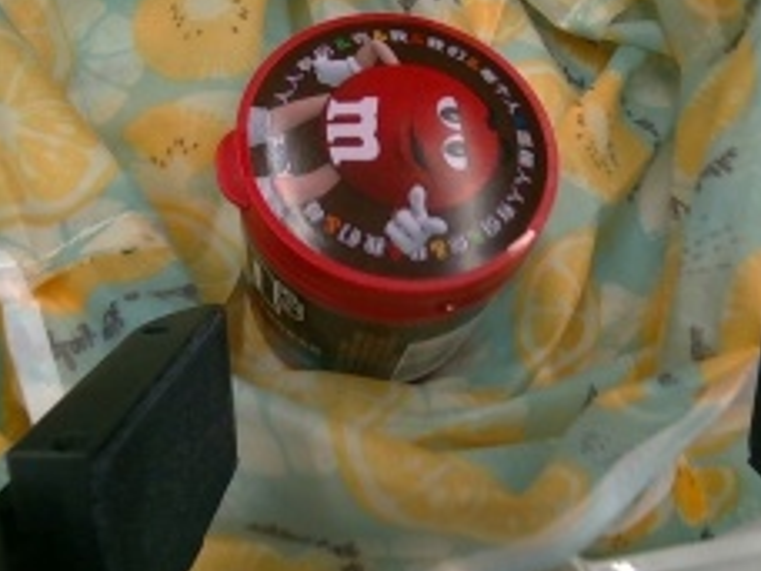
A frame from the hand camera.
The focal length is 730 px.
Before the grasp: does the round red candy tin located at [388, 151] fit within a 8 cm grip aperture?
Yes.
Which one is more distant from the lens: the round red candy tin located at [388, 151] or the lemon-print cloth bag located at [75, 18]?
Probably the lemon-print cloth bag.
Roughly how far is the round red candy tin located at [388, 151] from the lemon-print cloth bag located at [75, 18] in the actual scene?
About 12 cm, straight-line.
